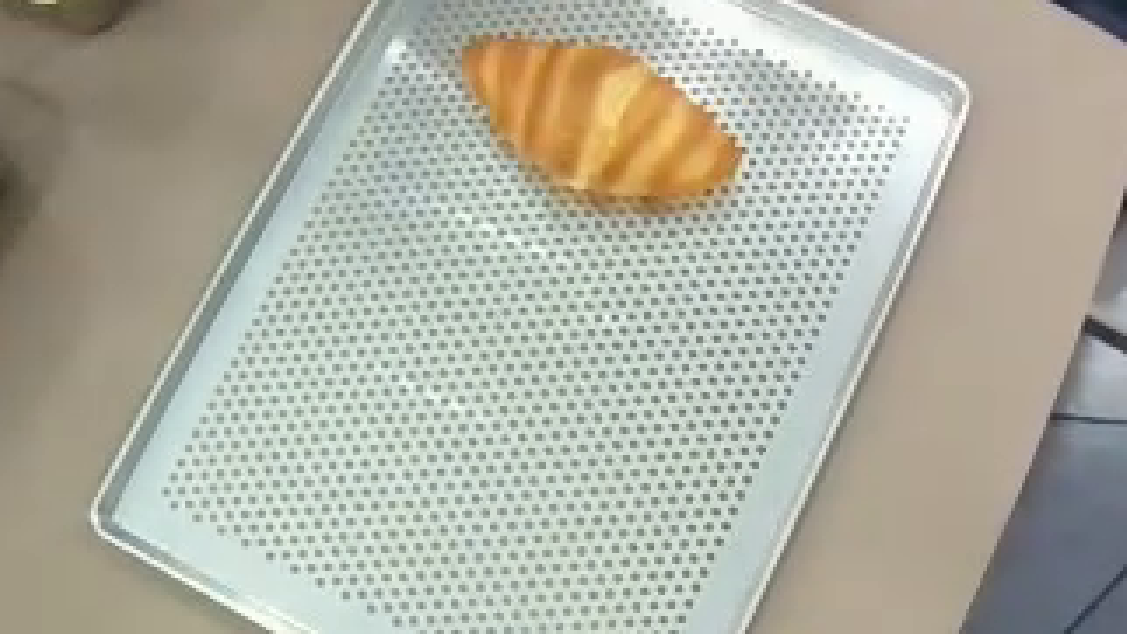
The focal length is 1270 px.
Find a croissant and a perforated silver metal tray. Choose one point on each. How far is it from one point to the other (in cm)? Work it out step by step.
Croissant: pixel (582, 110), depth ≈ 58.2 cm
Perforated silver metal tray: pixel (484, 432), depth ≈ 60.8 cm
Difference across the image ≈ 15.9 cm
Depth difference = 60.8 - 58.2 = 2.6 cm
Straight-line distance = √(difference across the image² + depth difference²) = √(15.9² + 2.6²) = 16.1 cm
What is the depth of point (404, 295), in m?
0.626
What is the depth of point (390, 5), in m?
0.655
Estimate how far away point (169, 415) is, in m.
0.632
